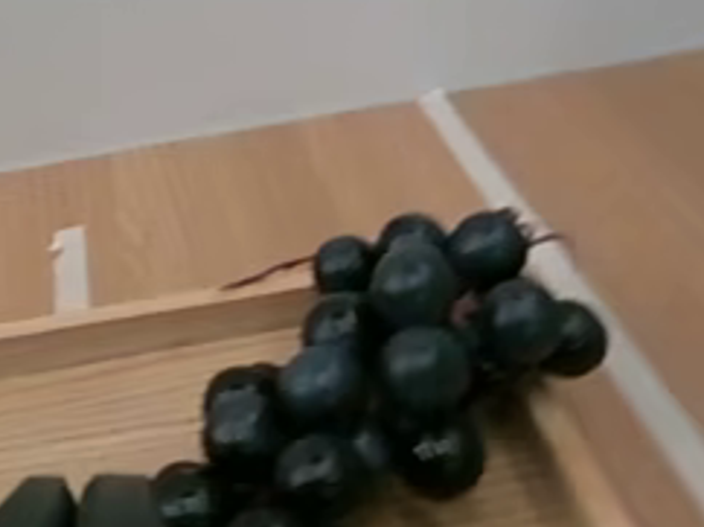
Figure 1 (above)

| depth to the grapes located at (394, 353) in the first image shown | 25.9 centimeters |
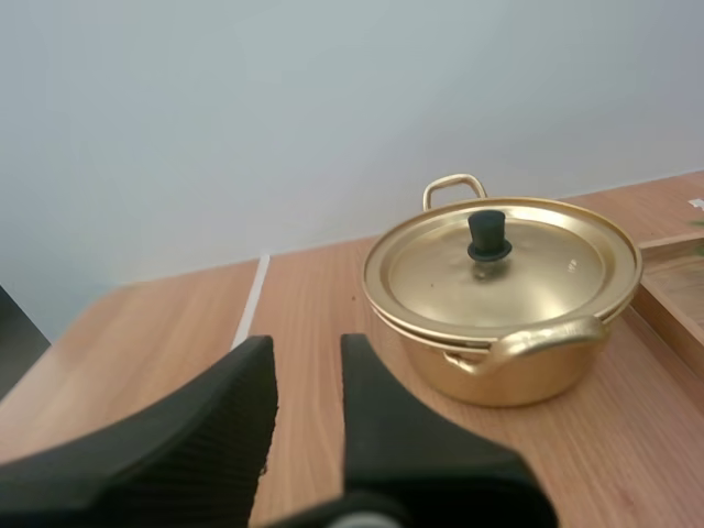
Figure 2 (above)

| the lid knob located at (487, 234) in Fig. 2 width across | 2.0 centimeters |
